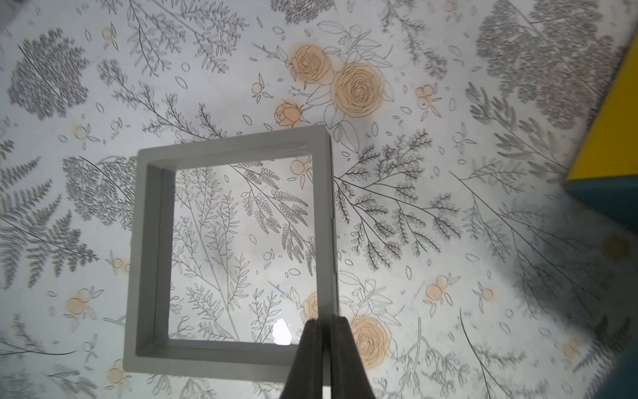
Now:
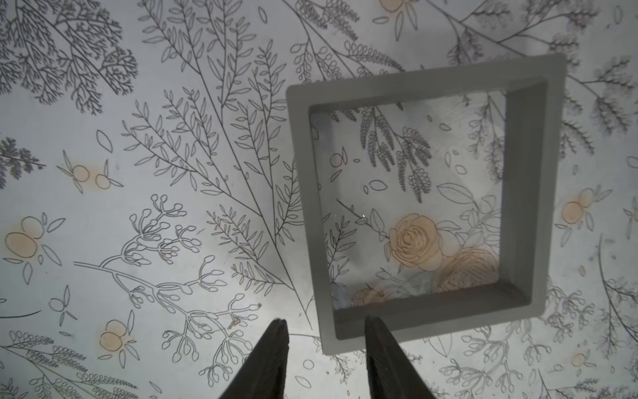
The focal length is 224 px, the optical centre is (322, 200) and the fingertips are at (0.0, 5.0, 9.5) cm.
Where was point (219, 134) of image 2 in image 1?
[198, 241]
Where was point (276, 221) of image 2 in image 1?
[229, 294]
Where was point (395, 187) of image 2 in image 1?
[306, 273]
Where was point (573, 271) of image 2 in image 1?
[444, 337]
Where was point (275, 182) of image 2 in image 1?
[229, 269]
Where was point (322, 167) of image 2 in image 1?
[258, 260]
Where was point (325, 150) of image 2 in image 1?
[261, 250]
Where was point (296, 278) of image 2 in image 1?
[240, 333]
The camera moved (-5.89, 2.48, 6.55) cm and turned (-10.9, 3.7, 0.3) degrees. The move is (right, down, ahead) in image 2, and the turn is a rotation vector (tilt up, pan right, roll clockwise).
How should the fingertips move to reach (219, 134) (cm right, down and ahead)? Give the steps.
Same point in image 1: (198, 241)
Lens distortion: small, but non-square pixels can throw off triangulation
Depth by eye ≈ 10.0 cm
Right of the camera = (x − centre x) × depth / focal length = (219 − 322) × 10.0 / 224 = -4.6 cm
Down from the camera = (y − centre y) × depth / focal length = (134 − 200) × 10.0 / 224 = -2.9 cm
Offset = (right, down, depth) − fingertips = (-4.6, -2.9, 10.0) − (0.0, 5.0, 9.5) = (-4.6, -7.9, 0.5) cm
Would closing now pinch that exact spot? no
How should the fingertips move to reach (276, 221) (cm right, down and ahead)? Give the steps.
Same point in image 1: (229, 294)
Lens distortion: small
With the camera's turn undone = (229, 294) rotated by (10.9, -3.7, -0.3) degrees = (218, 249)
Disparity in x = 218 − 276 = -58 px
Pixels from centre = 218 − 322 = -104 px
Depth = (focal length × move right − pixels from centre × move ahead) / disparity = (224 × (-5.89) − (-104) × 6.55) / (-58) = (-1319.36 − (-681.2)) / (-58) = -638.16 / (-58) = 11.0 cm
Right of the camera = (x − centre x) × depth / focal length = (276 − 322) × 11.0 / 224 = -2.3 cm
Down from the camera = (y − centre y) × depth / focal length = (221 − 200) × 11.0 / 224 = 1.0 cm
Offset = (right, down, depth) − fingertips = (-2.3, 1.0, 11.0) − (0.0, 5.0, 9.5) = (-2.3, -4.0, 1.5) cm
Would closing now pinch that exact spot? no
